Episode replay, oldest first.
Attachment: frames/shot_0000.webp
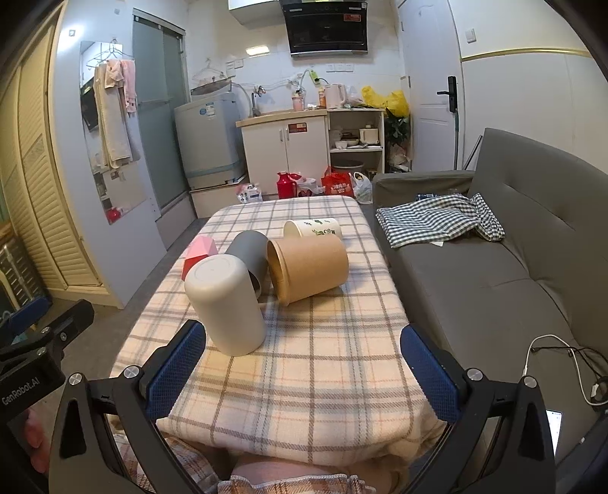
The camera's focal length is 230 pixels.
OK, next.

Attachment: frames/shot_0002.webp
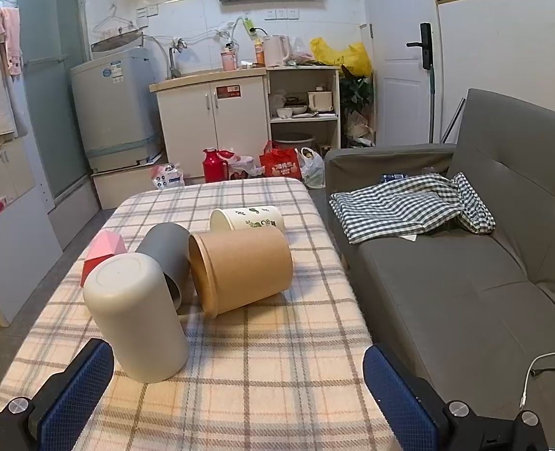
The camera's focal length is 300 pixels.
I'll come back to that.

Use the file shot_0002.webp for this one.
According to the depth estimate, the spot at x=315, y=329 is 279 mm from the camera.
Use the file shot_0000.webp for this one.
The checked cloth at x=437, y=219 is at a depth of 806 mm.
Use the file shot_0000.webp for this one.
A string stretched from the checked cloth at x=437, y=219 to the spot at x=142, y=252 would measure 1646 mm.
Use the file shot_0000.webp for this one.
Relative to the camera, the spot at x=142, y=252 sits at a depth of 1262 mm.
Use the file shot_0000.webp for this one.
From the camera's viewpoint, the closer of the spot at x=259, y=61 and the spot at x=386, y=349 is the spot at x=386, y=349.
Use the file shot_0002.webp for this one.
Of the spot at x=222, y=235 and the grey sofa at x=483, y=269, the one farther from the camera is the grey sofa at x=483, y=269.
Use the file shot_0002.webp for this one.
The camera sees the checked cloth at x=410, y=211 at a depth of 857 mm.
